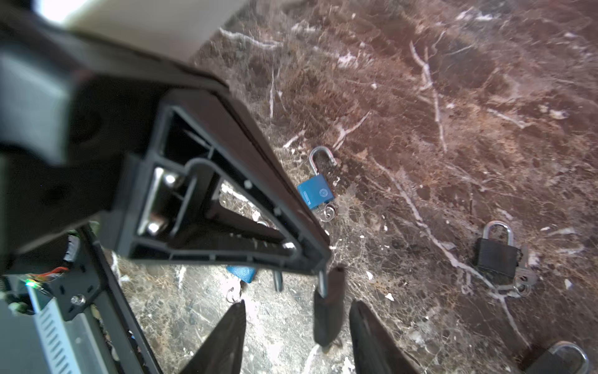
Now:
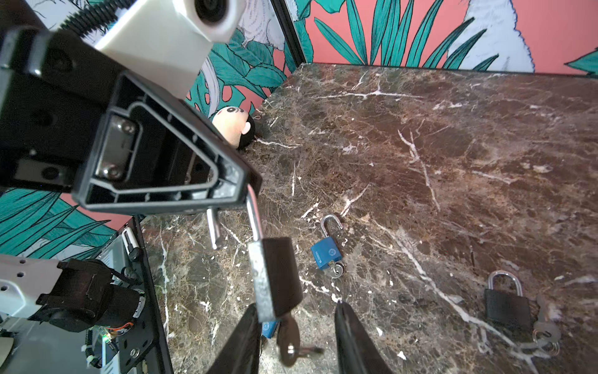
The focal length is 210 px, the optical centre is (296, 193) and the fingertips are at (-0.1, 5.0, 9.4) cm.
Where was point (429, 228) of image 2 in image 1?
[432, 172]
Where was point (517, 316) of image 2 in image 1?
[502, 263]
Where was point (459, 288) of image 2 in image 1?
[453, 236]
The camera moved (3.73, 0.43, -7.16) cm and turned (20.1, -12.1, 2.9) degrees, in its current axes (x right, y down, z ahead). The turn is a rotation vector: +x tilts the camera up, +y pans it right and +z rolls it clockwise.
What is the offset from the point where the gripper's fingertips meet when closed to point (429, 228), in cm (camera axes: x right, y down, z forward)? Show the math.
In image 1: (432, 172)
Lens distortion: small
Corrected for the turn = (432, 172) rotated by (-20.1, 12.1, -2.9) degrees = (511, 240)
Parallax in x = 511 - 429 = 82 px
Pixels from centre = 511 - 296 = 215 px
Depth = (focal length * move right - pixels from centre * move ahead) / parallax = (210 * 3.73 - 215 * (-7.16)) / 82 = (783.3 - (-1539.4)) / 82 = 2322.7 / 82 = 28.3 cm
Right of the camera ~ 17.9 cm
Down from the camera ~ 4.4 cm
Offset = (right, down, depth) - fingertips = (17.9, 4.4, 28.3) - (-0.1, 5.0, 9.4) = (18.0, -0.6, 18.9) cm
Between the fingers? no
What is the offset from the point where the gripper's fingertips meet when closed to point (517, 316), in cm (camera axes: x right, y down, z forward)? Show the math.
In image 1: (502, 263)
Lens distortion: small
Corrected for the turn = (502, 263) rotated by (-20.1, 12.1, -2.9) degrees = (702, 388)
Parallax in x = 702 - 517 = 185 px
Pixels from centre = 702 - 296 = 406 px
Depth = (focal length * move right - pixels from centre * move ahead) / parallax = (210 * 3.73 - 406 * (-7.16)) / 185 = (783.3 - (-2906.96)) / 185 = 3690.26 / 185 = 19.9 cm
Right of the camera ~ 21.1 cm
Down from the camera ~ 10.9 cm
Offset = (right, down, depth) - fingertips = (21.1, 10.9, 19.9) - (-0.1, 5.0, 9.4) = (21.2, 5.9, 10.5) cm
Between the fingers? no
